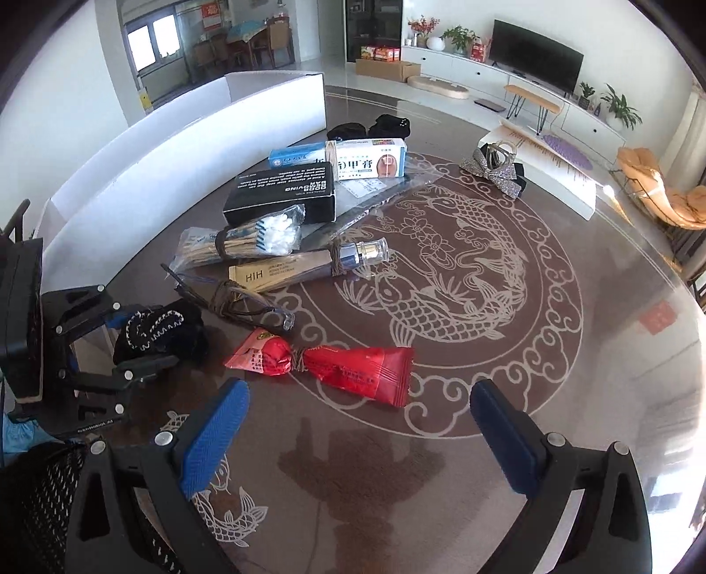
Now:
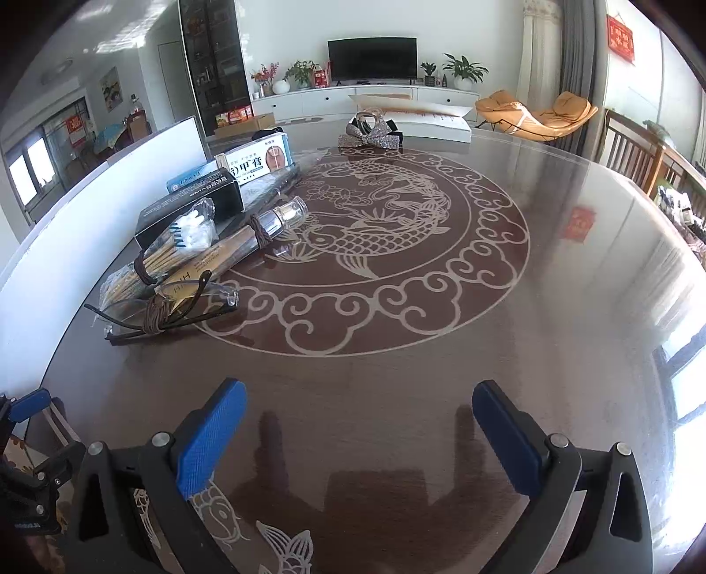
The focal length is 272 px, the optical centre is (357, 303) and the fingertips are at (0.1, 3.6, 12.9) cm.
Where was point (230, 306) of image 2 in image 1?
[284, 329]
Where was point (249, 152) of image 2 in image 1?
[361, 153]
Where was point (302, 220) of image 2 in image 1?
[383, 259]
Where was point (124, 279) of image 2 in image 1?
[203, 248]
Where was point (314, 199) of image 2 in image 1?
[405, 234]
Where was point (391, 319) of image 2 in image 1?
[399, 406]
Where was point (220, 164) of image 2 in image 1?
[328, 155]
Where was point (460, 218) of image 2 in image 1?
[520, 328]
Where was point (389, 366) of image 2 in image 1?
[373, 443]
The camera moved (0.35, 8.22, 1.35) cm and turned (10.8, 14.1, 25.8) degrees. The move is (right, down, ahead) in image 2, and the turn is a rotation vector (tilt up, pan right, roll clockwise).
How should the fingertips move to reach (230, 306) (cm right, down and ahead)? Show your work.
Match in image 1: (284, 329)
Lens distortion: small
With the camera's turn undone = (284, 329) rotated by (-10.8, -14.1, -25.8) degrees = (237, 437)
Disparity in y = 437 - 306 = 131 px
Pixels from centre = 437 - 303 = 134 px
Depth = (focal length * move down - pixels from centre * move ahead) / disparity = (272 * 8.22 - 134 * 1.35) / 131 = (2235.84 - 180.9) / 131 = 2054.94 / 131 = 15.7 cm
Right of the camera ≈ -7.9 cm
Down from the camera ≈ 0.2 cm
Offset = (right, down, depth) - fingertips = (-7.9, 0.2, 15.7) - (0.1, 3.6, 12.9) = (-8.0, -3.4, 2.8) cm
If I closed now, would that point be between the fingertips? no
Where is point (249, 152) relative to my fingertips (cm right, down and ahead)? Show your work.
Match in image 1: (361, 153)
Lens distortion: too large to triangulate
Depth ≈ 24.2 cm
Right of the camera ≈ -11.6 cm
Down from the camera ≈ -16.1 cm
Offset = (right, down, depth) - fingertips = (-11.6, -16.1, 24.2) - (0.1, 3.6, 12.9) = (-11.7, -19.7, 11.3) cm
If I closed now, would that point be between the fingertips? no
